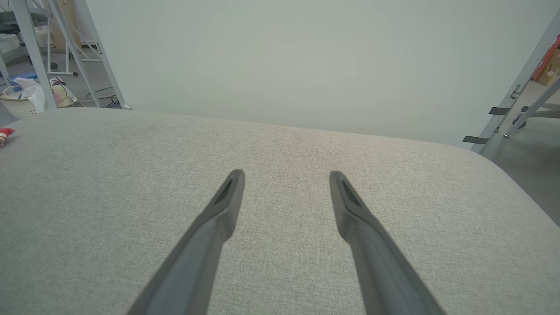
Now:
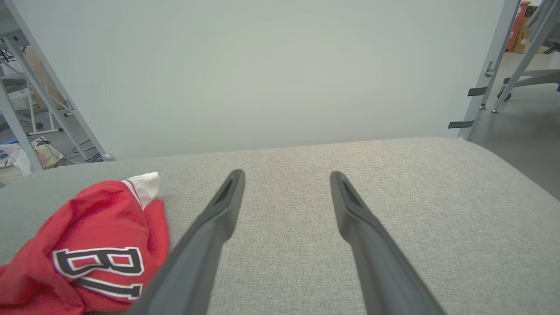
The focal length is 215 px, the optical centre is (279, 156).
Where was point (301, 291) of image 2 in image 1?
[320, 250]
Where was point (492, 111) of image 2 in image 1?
[504, 135]
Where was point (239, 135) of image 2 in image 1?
[260, 110]
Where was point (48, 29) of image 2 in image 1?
out of view
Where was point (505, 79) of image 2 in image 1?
[524, 107]
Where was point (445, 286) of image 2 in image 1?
[446, 268]
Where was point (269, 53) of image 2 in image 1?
[309, 33]
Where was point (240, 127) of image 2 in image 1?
[263, 102]
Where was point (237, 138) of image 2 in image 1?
[258, 113]
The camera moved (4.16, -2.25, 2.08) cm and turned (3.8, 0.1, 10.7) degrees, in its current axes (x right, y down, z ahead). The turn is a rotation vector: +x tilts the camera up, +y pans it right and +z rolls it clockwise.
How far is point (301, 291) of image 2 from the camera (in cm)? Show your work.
Same point in image 1: (320, 250)
Lens distortion: small
Without the rotation = (320, 250) rotated by (-3.8, -0.1, -10.7) degrees = (339, 258)
Disparity in x = 339 - 301 = 38 px
Pixels from centre = 339 - 279 = 60 px
Depth = (focal length * move right - pixels from centre * move ahead) / disparity = (215 * 4.16 - 60 * 2.08) / 38 = (894.4 - 124.8) / 38 = 769.6 / 38 = 20.3 cm
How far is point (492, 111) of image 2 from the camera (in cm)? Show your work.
Same point in image 1: (504, 135)
Lens distortion: too large to triangulate
Depth: about 144.9 cm
